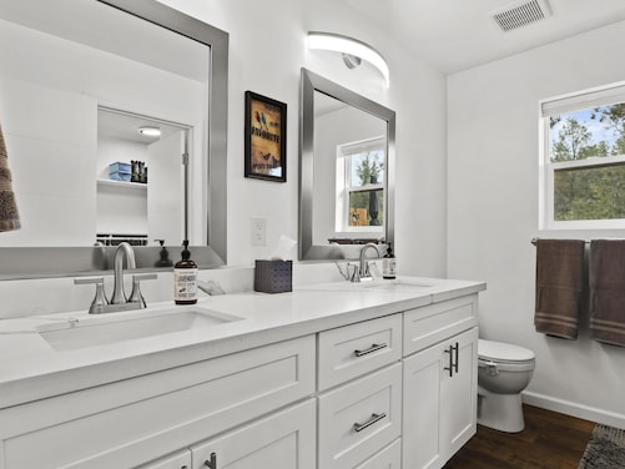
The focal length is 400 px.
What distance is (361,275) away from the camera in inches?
81.4

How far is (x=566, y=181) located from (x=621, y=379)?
122 cm

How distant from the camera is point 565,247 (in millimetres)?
2394

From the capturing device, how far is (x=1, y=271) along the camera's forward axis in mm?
1023

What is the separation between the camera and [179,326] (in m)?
1.16

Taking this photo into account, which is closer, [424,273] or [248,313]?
[248,313]

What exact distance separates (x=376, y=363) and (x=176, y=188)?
89 cm

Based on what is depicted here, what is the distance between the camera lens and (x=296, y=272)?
1.83 metres

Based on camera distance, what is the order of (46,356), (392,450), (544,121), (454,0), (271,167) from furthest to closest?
1. (544,121)
2. (454,0)
3. (271,167)
4. (392,450)
5. (46,356)

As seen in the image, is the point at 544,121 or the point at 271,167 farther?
the point at 544,121

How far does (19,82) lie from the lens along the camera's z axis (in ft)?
3.49

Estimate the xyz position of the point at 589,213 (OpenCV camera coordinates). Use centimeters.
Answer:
(172, -13, 247)

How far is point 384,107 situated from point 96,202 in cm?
173

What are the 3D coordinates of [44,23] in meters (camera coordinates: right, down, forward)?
(-0.75, -0.59, 1.11)

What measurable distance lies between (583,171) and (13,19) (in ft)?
9.53

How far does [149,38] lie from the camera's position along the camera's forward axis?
134cm

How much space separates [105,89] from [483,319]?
266 centimetres

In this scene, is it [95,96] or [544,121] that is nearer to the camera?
[95,96]

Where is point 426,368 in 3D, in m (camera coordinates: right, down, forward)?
(0.43, 0.51, 1.50)

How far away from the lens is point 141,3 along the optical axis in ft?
4.29

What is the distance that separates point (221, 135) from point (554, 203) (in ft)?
7.32

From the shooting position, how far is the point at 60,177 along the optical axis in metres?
1.12

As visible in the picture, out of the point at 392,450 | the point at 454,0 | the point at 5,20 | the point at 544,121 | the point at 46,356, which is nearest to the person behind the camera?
the point at 46,356
